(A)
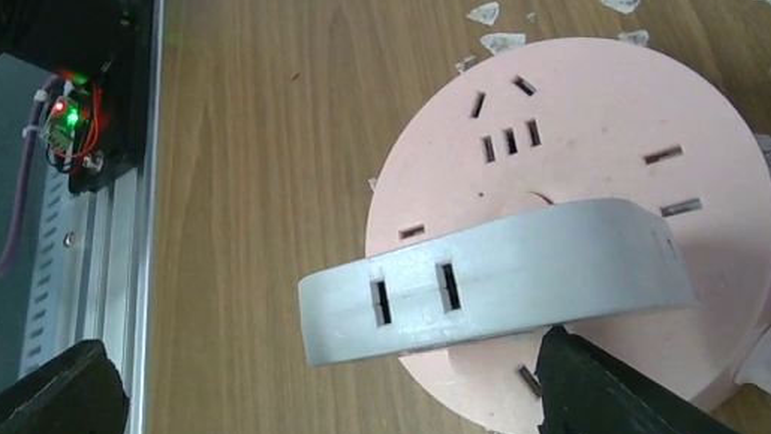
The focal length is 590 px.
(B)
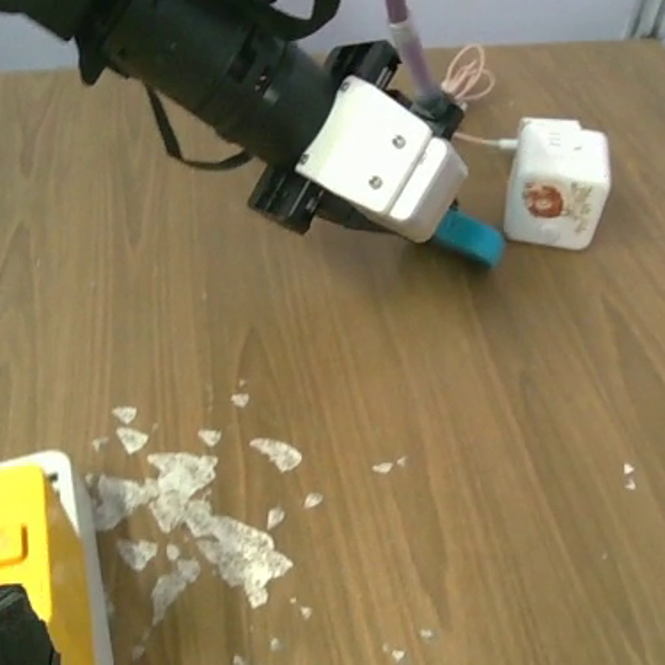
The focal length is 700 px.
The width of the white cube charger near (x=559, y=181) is 6.1 cm.
